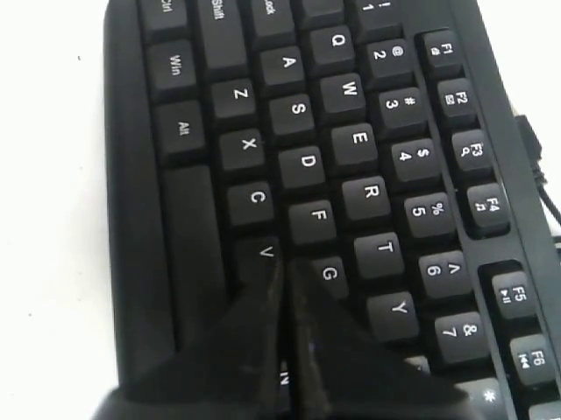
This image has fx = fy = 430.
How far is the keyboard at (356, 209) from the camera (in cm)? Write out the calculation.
Real size ≈ 14.5 cm
Opposite edges: (109, 209), (541, 209)
Size in the image = 541 − 109 = 432 px
Distance from the camera = focal length × real size ÷ size in the image = 430 × 14.5 ÷ 432 = 14.4 cm
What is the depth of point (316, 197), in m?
0.143
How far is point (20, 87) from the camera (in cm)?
17.3
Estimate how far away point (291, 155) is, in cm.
14.5
